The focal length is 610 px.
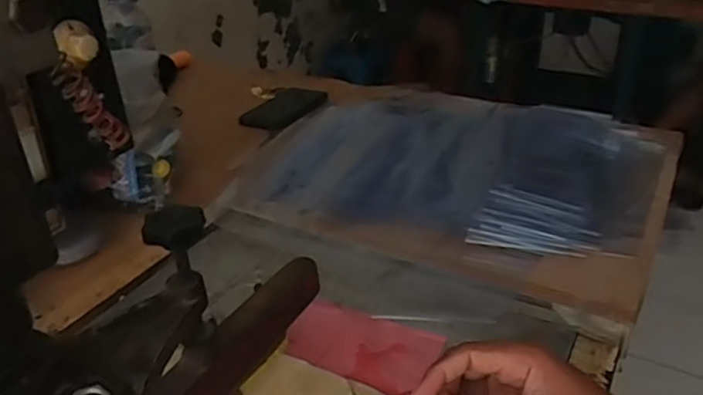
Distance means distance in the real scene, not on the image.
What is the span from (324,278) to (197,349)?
24.0 cm

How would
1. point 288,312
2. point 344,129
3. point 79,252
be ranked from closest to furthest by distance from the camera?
point 288,312 < point 79,252 < point 344,129

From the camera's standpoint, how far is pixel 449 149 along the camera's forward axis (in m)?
0.827

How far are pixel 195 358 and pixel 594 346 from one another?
0.336 m

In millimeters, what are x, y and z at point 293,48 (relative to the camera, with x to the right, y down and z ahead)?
(-260, -673, 2782)

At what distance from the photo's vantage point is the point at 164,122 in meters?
0.777

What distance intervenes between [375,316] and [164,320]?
250mm

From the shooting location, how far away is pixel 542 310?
22.28 inches

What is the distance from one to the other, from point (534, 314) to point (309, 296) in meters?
0.212

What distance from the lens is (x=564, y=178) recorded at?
0.740m

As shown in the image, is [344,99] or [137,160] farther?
[344,99]

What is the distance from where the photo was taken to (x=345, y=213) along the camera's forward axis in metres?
0.719

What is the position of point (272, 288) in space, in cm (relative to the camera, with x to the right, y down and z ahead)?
(-6.1, 7.1, 47.5)

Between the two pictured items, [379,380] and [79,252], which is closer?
[379,380]

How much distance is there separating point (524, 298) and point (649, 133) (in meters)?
0.486

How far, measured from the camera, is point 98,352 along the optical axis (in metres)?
0.312

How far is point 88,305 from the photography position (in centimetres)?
59.7

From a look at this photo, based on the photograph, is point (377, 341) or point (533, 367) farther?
point (377, 341)

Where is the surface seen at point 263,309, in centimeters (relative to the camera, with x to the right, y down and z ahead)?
(-6.6, 8.5, 46.5)

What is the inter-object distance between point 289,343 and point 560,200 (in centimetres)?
35.2

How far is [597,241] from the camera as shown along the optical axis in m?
0.641

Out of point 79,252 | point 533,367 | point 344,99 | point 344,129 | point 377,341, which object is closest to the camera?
point 533,367

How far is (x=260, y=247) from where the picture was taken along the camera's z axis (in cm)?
68.0
